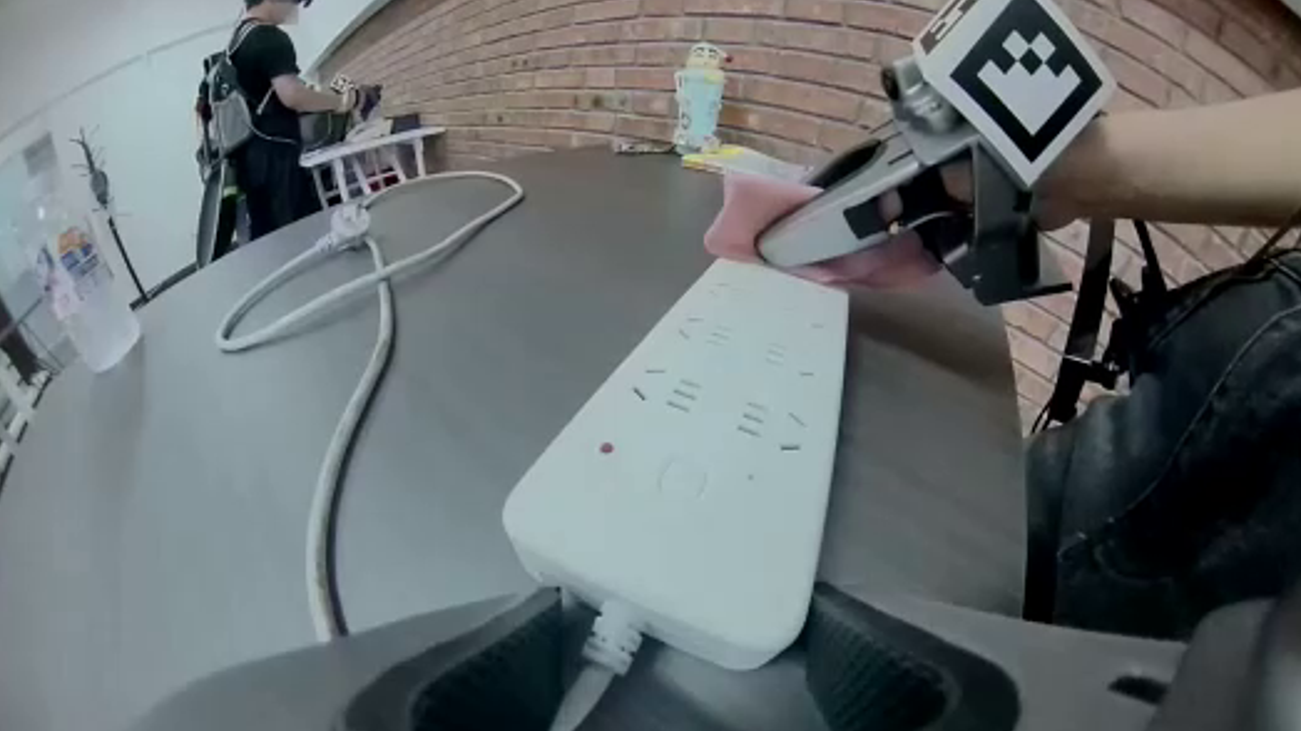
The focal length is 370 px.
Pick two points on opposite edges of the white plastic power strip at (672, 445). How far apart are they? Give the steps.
Physical span ≈ 8.2 cm
Endpoints: (575, 415), (827, 493)
Span in the image = √((827 − 575)² + (493 − 415)²) = 264 px
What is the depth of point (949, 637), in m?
0.053
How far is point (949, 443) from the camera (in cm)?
16.8
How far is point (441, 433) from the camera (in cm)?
14.4
